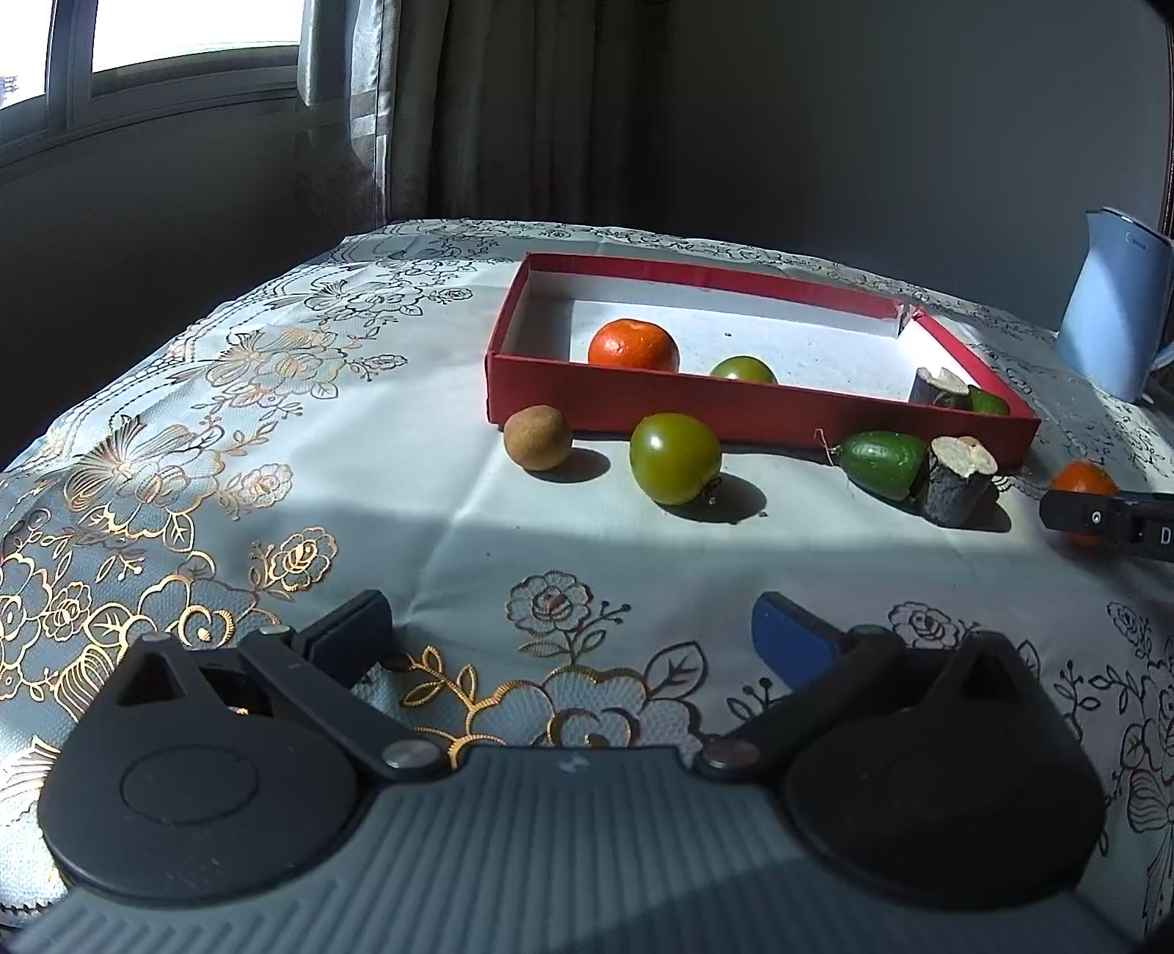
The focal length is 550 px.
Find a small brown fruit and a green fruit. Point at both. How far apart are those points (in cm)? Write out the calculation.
Small brown fruit: at (536, 435), depth ≈ 20.6 cm
Green fruit: at (674, 455), depth ≈ 19.1 cm
Offset across the image ≈ 5.0 cm
Depth offset = 20.6 - 19.1 = 1.5 cm
Straight-line distance = √(offset across the image² + depth offset²) = √(5.0² + 1.5²) = 5.2 cm
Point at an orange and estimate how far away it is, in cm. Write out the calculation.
Pixel: (625, 343)
Edge pixels: (591, 340), (676, 347)
Span in pixels = √((676 - 591)² + (347 - 340)²) = 85 px
Real span ≈ 4.0 cm
Distance from the camera = focal length · real span / span in pixels = 550 · 4.0 / 85 = 25.9 cm
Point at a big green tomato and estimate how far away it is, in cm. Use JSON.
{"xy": [743, 369], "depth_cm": 23.7}
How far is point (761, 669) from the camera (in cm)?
13.6
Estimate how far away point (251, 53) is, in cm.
51.5
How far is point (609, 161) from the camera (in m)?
1.085
